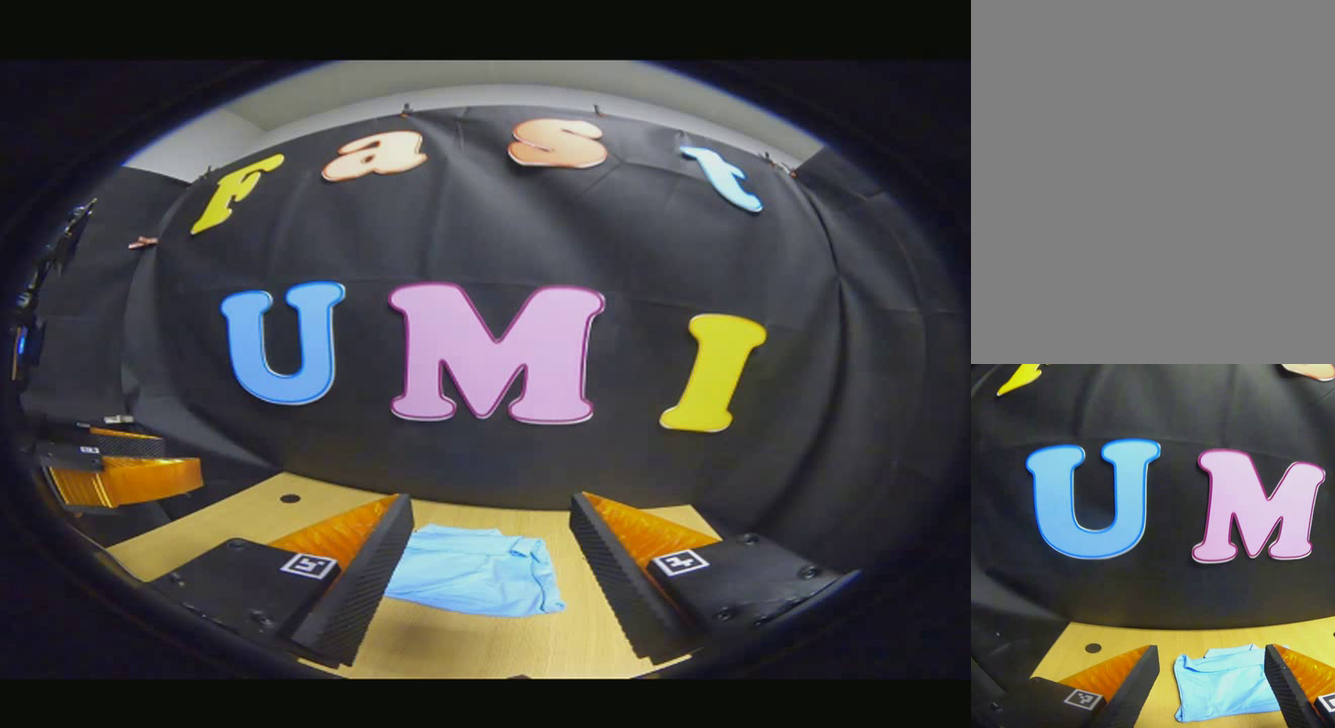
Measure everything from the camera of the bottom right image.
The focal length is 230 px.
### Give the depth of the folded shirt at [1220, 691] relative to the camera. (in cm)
42.0

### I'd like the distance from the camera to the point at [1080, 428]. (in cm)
45.4

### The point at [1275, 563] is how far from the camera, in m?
0.547

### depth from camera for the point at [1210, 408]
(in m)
0.416

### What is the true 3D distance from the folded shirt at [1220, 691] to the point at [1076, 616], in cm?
52.9

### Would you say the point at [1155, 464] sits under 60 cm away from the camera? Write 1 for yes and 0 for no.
1

